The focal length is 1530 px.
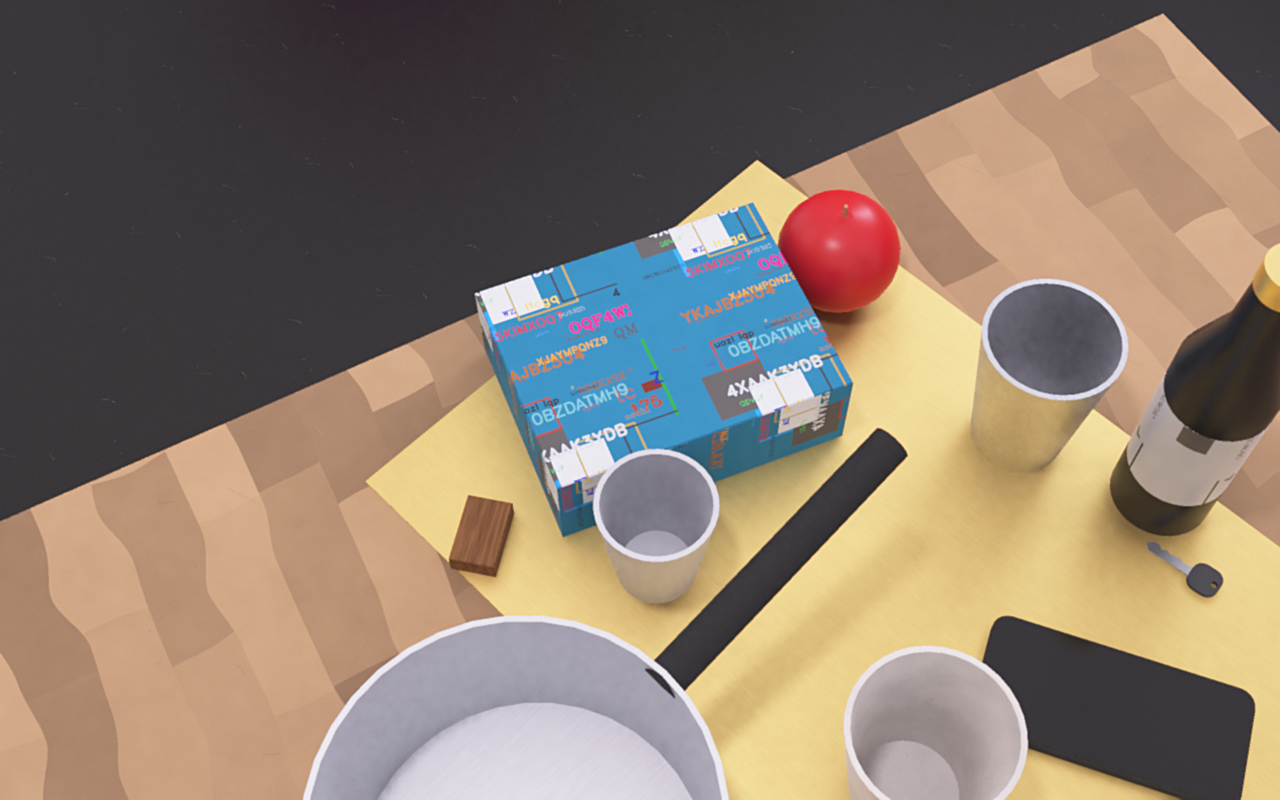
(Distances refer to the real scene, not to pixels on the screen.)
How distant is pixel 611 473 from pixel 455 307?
990 mm

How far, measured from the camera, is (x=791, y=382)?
0.893 metres

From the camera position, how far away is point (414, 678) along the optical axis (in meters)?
0.779

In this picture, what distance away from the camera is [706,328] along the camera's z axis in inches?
35.95

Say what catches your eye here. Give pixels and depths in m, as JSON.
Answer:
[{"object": "phone", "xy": [1124, 712], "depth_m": 0.847}, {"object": "cup", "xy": [656, 521], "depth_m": 0.904}]

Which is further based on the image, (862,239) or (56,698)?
(862,239)

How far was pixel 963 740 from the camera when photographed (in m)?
0.812

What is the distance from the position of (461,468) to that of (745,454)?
0.174 meters

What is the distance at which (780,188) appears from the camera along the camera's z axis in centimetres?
104.8

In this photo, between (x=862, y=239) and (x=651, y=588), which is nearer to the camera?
(x=651, y=588)

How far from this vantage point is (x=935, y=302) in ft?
3.275

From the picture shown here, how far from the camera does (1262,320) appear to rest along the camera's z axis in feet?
2.447

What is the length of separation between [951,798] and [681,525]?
214 mm

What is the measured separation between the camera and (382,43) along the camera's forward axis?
201.9cm

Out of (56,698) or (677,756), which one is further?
(56,698)

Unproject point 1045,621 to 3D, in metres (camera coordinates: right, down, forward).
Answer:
(0.234, 0.128, 0.884)

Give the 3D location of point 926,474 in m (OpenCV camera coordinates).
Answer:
(0.175, 0.045, 0.934)

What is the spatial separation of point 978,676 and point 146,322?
1.293 meters
